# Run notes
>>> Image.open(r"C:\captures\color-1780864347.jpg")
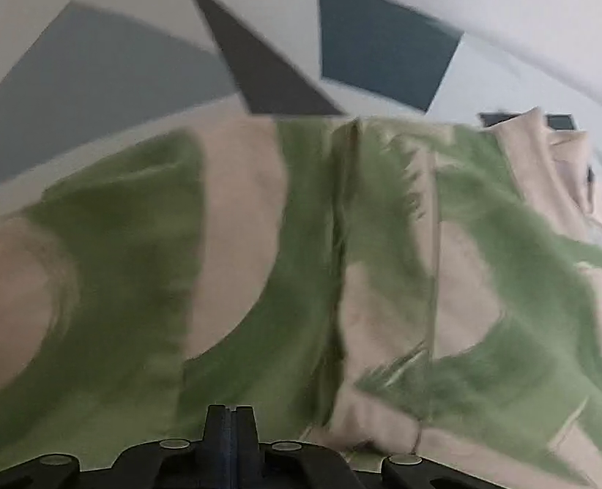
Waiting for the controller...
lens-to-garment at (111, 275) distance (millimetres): 156
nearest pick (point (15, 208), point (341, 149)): point (15, 208)
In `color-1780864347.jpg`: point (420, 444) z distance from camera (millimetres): 166
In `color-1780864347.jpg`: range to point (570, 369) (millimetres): 204
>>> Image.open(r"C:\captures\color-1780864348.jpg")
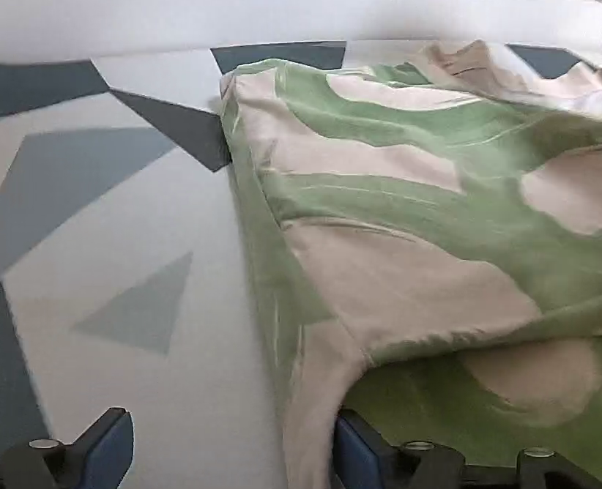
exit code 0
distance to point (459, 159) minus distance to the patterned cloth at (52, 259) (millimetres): 37
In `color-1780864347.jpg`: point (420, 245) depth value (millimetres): 200
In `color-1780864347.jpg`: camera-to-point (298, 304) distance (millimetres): 176
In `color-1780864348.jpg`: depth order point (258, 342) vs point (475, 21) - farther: point (475, 21)
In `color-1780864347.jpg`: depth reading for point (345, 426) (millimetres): 164
